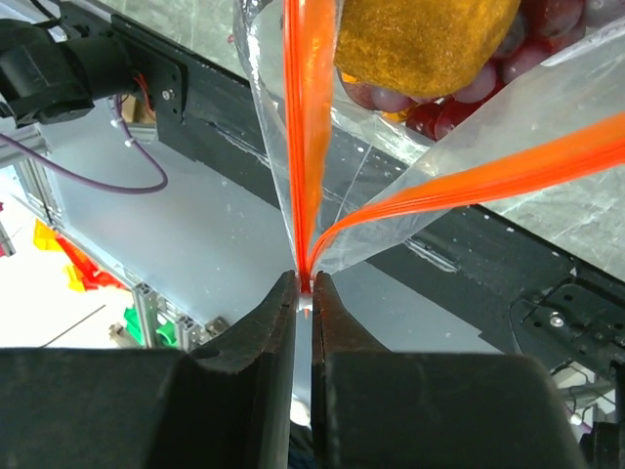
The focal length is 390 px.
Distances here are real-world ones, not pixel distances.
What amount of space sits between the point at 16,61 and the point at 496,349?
0.52 metres

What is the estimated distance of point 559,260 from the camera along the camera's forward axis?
0.30m

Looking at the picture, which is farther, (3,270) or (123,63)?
(3,270)

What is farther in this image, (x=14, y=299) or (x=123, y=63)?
(x=14, y=299)

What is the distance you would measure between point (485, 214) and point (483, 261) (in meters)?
0.05

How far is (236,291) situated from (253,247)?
118 millimetres

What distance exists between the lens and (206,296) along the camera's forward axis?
25.72 inches

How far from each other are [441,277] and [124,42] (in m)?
0.42

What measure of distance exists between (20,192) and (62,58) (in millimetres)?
731

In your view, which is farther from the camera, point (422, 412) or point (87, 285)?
point (87, 285)

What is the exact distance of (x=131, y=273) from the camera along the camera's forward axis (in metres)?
0.78

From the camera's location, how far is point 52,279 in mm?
2211

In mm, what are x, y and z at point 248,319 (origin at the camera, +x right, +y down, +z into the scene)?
(-18, 22, 96)

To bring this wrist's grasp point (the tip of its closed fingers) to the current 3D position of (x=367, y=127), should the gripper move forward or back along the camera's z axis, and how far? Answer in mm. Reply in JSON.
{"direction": "forward", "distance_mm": 174}

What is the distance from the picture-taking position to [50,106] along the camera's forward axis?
0.35 metres

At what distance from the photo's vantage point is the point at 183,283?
0.68m

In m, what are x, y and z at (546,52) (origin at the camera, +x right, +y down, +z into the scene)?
(0.087, -0.069, 0.146)

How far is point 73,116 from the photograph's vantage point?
0.39 metres

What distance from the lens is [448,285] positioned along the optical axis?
36.6cm

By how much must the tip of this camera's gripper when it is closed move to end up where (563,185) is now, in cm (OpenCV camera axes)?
(17.9, -5.2, 12.1)

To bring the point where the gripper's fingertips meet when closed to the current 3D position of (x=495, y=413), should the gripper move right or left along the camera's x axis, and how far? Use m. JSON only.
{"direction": "right", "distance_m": 0.019}

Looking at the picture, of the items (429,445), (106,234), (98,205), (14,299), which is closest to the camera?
(429,445)

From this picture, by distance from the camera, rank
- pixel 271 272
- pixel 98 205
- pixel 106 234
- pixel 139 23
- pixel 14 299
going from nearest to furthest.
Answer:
pixel 139 23, pixel 271 272, pixel 98 205, pixel 106 234, pixel 14 299

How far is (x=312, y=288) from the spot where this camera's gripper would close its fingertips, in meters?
0.02

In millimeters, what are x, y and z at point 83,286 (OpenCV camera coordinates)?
(-1374, 313, 2205)

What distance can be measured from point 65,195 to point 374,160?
2.286 ft

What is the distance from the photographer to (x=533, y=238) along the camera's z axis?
30.1cm
